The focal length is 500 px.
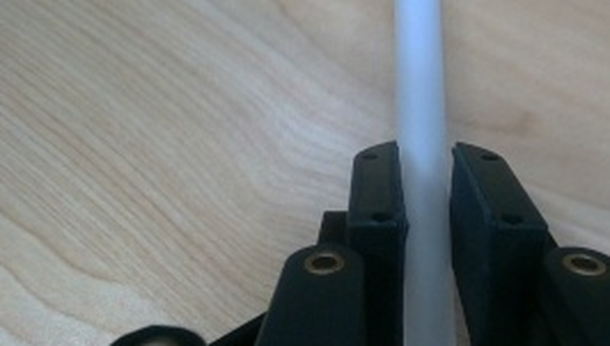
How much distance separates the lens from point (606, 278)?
0.204 feet

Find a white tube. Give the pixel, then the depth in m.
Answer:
[420,60], 0.122 m

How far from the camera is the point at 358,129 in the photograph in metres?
0.137

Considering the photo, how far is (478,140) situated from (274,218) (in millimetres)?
58

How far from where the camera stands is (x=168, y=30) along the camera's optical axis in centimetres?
16.0

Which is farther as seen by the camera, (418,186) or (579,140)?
(579,140)

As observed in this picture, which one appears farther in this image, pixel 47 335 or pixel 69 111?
pixel 69 111

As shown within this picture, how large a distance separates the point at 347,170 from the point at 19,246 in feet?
0.279

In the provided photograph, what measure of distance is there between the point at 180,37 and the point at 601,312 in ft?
0.456

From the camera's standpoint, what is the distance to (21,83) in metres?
0.158

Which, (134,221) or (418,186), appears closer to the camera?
(418,186)

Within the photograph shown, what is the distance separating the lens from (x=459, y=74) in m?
0.140

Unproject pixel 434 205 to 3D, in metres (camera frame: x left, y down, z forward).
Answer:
(-0.026, 0.006, 0.097)

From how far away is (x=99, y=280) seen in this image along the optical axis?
5.12 inches

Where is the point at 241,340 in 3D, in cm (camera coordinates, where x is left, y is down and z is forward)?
(0.8, 2.2, 6.9)

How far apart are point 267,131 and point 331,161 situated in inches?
0.80

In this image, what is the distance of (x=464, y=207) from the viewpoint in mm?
85

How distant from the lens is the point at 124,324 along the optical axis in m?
0.125
